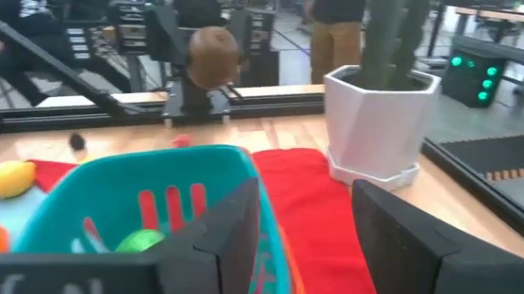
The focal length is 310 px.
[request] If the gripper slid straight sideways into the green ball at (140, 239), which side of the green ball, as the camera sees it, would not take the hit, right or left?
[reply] left
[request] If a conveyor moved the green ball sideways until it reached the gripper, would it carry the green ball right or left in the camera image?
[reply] right
